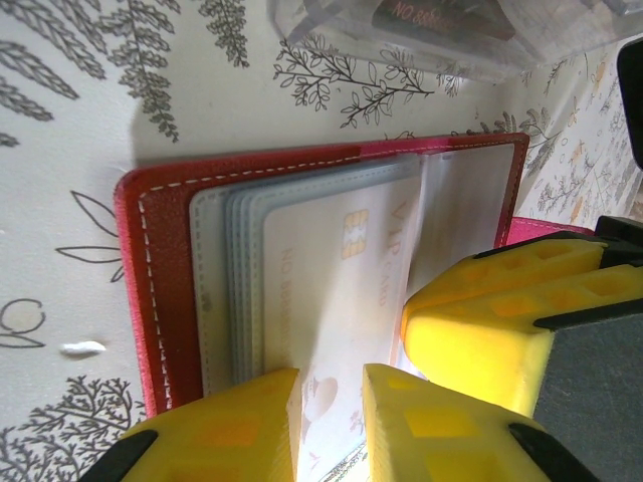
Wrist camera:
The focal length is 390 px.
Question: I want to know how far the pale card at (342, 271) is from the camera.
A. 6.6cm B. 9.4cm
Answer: B

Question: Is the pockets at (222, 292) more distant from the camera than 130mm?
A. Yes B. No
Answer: B

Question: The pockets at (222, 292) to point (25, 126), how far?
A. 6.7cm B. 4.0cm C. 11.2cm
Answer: B

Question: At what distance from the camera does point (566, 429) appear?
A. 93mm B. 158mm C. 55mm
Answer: A

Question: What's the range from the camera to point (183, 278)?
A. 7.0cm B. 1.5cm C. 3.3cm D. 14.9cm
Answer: A

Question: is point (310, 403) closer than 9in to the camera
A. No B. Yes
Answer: B

